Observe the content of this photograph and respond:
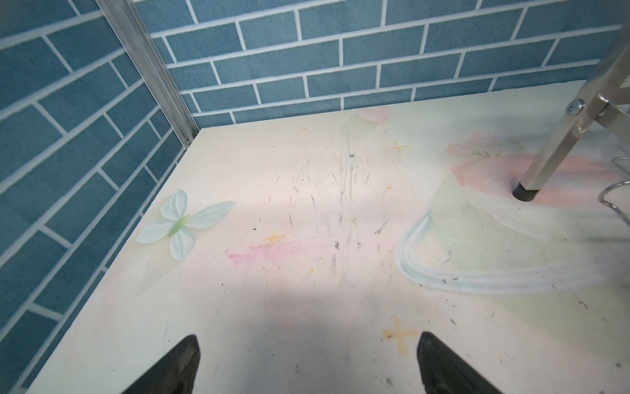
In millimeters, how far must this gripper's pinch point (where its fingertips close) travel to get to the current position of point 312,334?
83

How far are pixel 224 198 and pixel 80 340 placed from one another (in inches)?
7.17

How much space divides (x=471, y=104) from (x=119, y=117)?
541mm

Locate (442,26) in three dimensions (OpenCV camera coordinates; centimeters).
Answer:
(19.9, -25.9, 32.4)

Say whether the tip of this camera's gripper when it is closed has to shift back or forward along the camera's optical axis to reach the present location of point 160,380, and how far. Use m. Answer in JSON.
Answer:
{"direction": "back", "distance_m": 0.025}

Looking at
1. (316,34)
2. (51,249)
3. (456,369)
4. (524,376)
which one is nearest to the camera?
(456,369)

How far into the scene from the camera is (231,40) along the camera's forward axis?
35.6 centimetres

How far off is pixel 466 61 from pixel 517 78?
95 mm

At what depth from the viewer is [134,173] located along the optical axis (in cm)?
36.9

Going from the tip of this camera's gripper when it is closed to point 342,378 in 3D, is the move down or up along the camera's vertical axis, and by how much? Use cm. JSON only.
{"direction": "down", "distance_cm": 5.2}

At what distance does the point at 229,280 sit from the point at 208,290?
0.020 metres

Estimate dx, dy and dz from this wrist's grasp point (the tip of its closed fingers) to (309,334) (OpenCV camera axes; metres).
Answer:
(0.003, 0.034, 0.076)

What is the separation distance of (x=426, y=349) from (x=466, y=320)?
4.11 inches

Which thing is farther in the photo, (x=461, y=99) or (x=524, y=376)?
(x=461, y=99)

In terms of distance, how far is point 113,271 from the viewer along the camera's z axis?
0.240m

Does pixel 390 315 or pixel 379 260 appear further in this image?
pixel 379 260

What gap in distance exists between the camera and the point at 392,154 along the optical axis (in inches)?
11.41

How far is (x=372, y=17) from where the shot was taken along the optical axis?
325mm

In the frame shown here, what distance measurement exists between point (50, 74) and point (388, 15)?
1.457ft

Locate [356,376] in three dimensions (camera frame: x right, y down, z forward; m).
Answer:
(0.034, 0.101, 0.149)

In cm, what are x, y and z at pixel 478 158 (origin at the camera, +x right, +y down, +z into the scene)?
(20.3, -6.2, 26.0)

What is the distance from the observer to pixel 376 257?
20.2cm

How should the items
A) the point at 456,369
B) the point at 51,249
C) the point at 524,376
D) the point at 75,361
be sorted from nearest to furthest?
the point at 456,369 → the point at 524,376 → the point at 75,361 → the point at 51,249

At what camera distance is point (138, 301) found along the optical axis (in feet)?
0.702

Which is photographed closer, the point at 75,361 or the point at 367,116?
the point at 75,361

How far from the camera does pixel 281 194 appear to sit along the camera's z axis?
0.277 m

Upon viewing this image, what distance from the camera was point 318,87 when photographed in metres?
0.399
